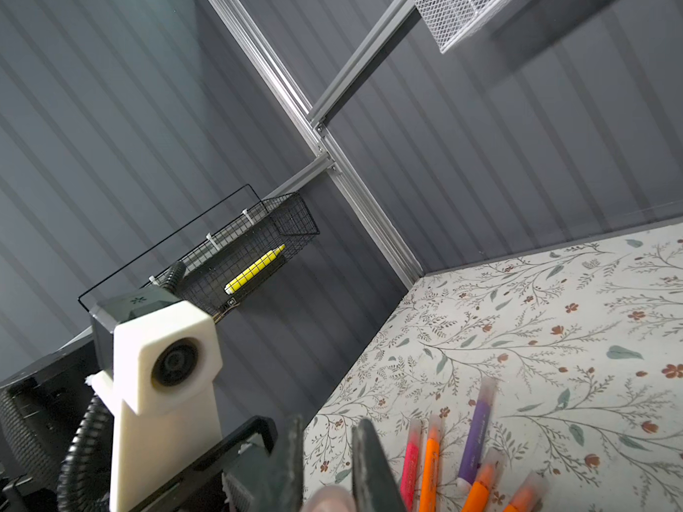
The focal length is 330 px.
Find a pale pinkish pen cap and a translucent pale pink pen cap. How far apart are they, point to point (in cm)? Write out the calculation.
Pale pinkish pen cap: pixel (329, 511), depth ≈ 6.5 cm
Translucent pale pink pen cap: pixel (534, 486), depth ≈ 29.4 cm
Offset across the image ≈ 23.2 cm
Depth offset = 29.4 - 6.5 = 22.9 cm
Straight-line distance = √(offset across the image² + depth offset²) = √(23.2² + 22.9²) = 32.6 cm
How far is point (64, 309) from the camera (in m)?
0.543
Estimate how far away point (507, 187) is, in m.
0.606
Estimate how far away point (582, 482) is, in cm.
28.0
